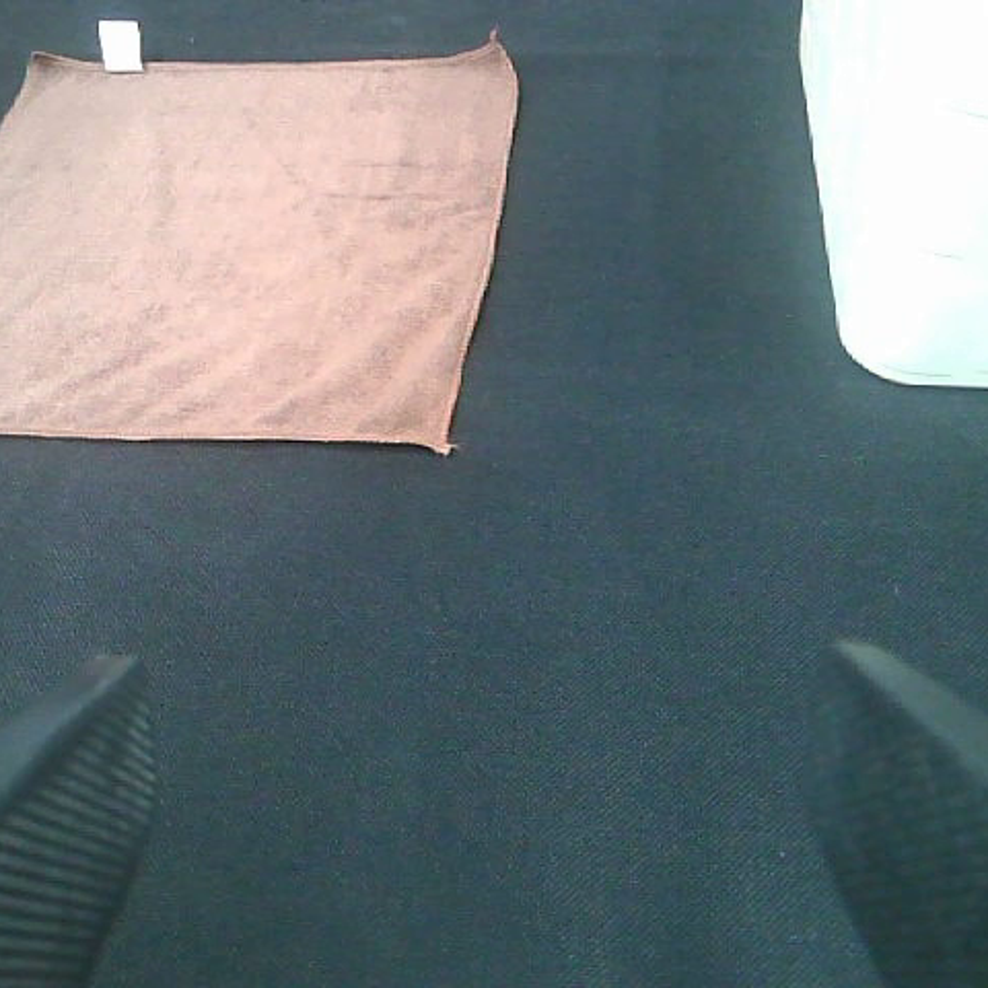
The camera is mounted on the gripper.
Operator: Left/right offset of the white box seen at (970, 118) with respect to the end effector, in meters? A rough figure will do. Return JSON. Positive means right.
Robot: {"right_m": 0.19}
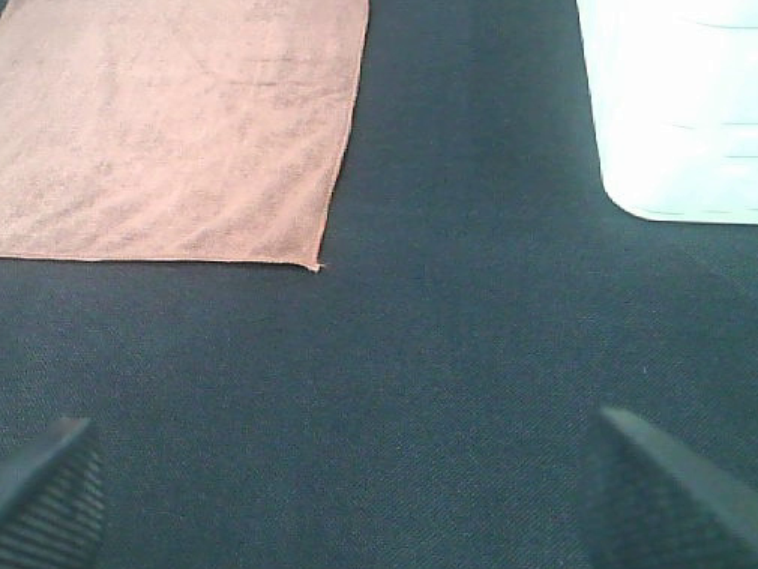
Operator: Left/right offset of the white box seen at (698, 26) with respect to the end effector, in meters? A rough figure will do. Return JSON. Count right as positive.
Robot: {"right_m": 0.19}
